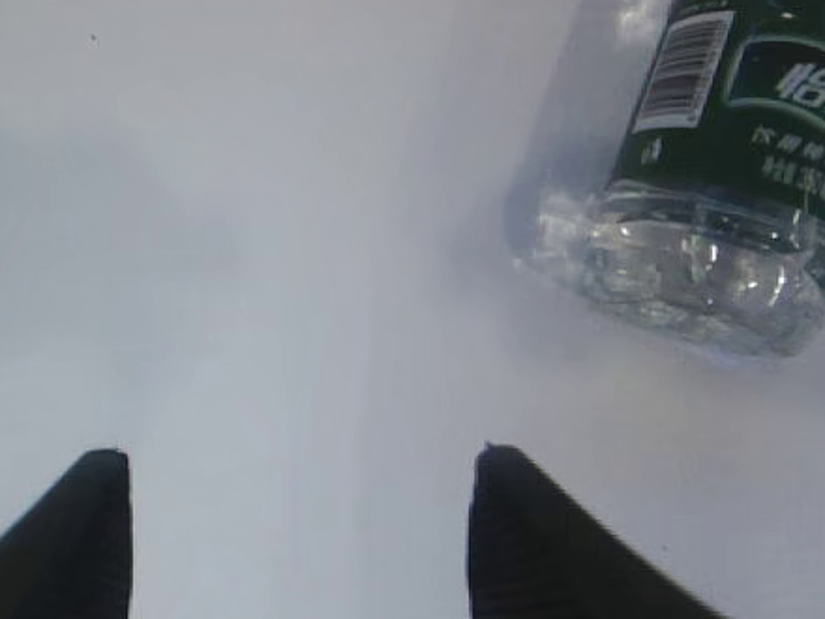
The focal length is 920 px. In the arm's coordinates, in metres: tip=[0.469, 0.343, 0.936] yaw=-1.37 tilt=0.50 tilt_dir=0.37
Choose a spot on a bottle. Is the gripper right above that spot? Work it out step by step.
Bottle: pixel (722, 135)
Going straight down, the gripper lands at: (338, 445)
Offset right in the image ≈ 0.093 m
Offset up in the image ≈ 0.078 m
Image right, in the arm's axes = (cos(yaw), sin(yaw)) = (cos(-1.37), sin(-1.37)) = (0.199, -0.980)
Image up, in the arm's axes = (-sin(yaw), cos(yaw)) = (0.980, 0.199)
Move = offset right · image right + offset up · image up = 0.093 · (0.199, -0.980) + 0.078 · (0.980, 0.199) = (0.095, -0.076) m
Target = tip + move = (0.469, 0.343) + (0.095, -0.076) = (0.564, 0.267) m
Distance to move = √(0.095² + (-0.076)²) = 0.122 m
Lined up (within 0.02 m)? 0.122 ≥ 0.02, so no
